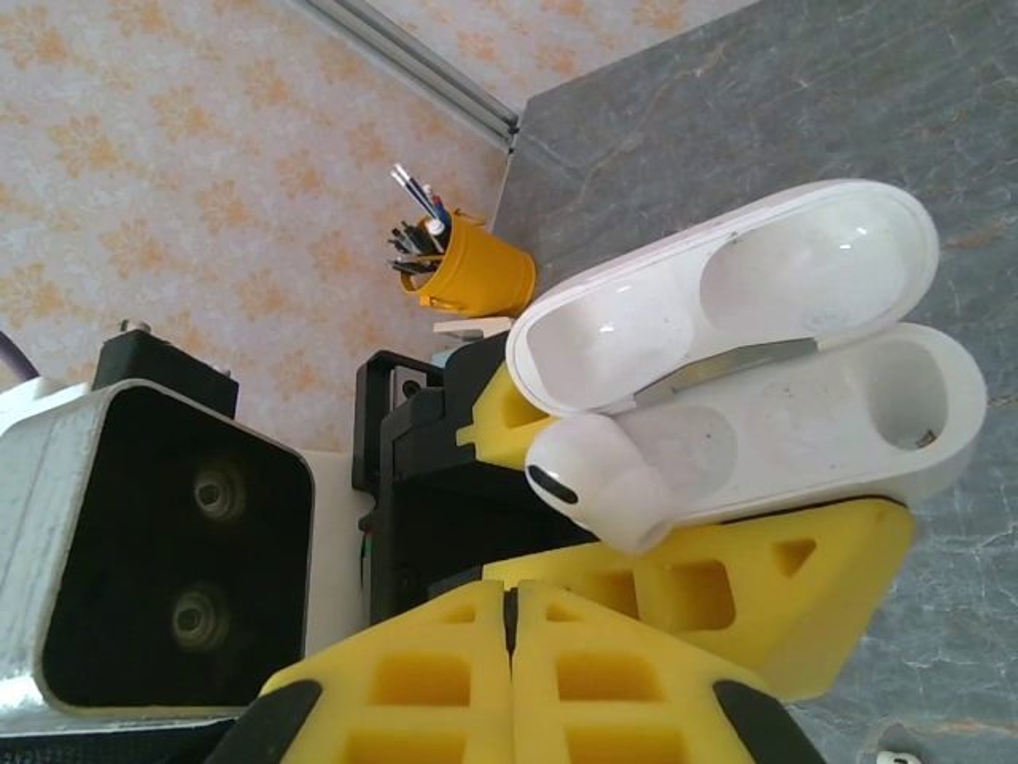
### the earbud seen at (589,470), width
14 millimetres wide.

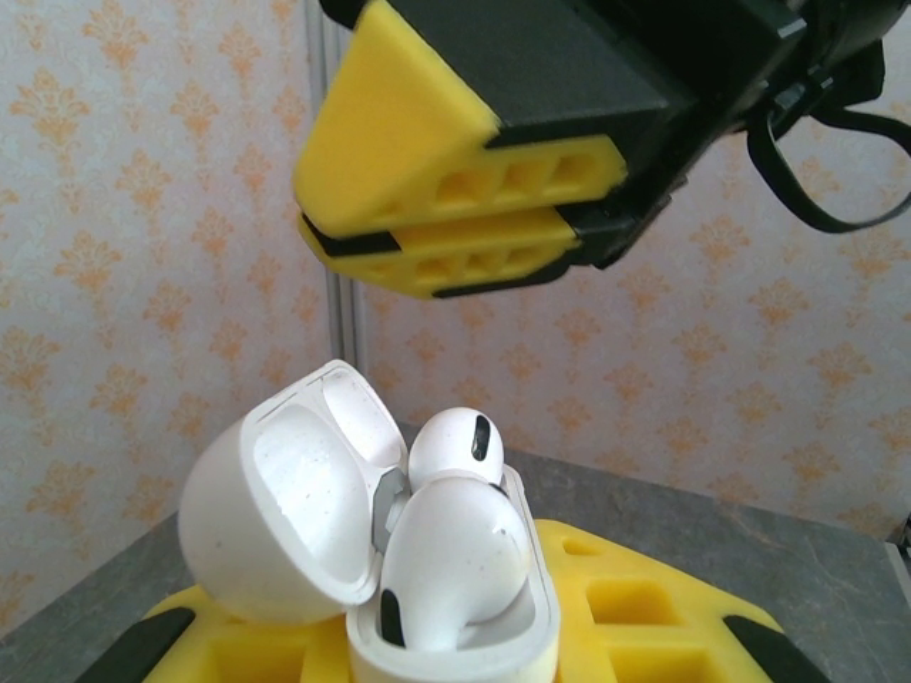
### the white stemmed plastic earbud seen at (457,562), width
15 millimetres wide.

